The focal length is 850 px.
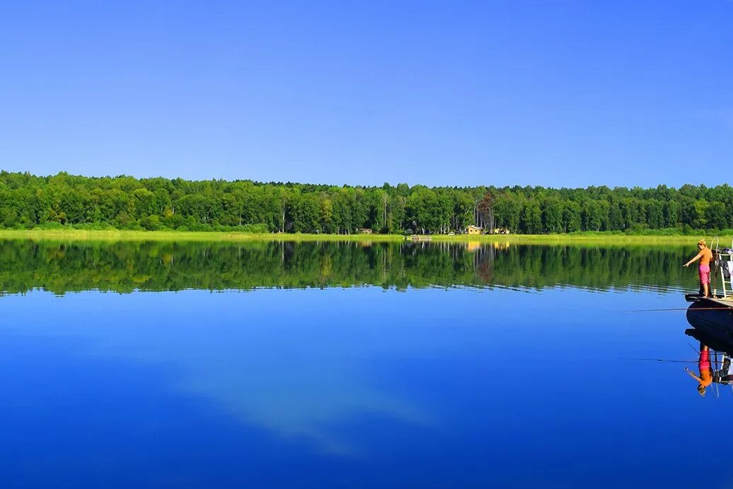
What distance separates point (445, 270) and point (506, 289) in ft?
61.8

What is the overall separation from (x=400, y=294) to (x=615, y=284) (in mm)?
14424

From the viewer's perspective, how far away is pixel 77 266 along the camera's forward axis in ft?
204

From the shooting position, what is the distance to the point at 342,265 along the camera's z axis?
70907 mm

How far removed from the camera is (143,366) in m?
22.7

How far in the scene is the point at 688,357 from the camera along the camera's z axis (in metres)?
25.1

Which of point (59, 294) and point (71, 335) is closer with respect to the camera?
point (71, 335)

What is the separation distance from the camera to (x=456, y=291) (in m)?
45.4

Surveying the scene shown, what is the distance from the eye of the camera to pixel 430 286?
49.1 metres

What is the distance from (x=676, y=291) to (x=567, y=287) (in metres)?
6.06

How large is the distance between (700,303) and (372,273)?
102 ft

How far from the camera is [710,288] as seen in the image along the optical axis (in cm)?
3886

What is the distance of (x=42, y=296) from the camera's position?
40.1 meters

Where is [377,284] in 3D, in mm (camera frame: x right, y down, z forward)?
(697, 2314, 49998)

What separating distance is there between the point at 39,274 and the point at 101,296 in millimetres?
13803

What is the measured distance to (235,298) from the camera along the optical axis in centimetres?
4090

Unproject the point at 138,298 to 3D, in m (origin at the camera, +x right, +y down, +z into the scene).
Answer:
(-10.39, 2.41, 40.64)

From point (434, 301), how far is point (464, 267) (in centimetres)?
2946

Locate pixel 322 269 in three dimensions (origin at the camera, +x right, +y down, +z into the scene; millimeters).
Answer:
(-3195, 1845, 64268)
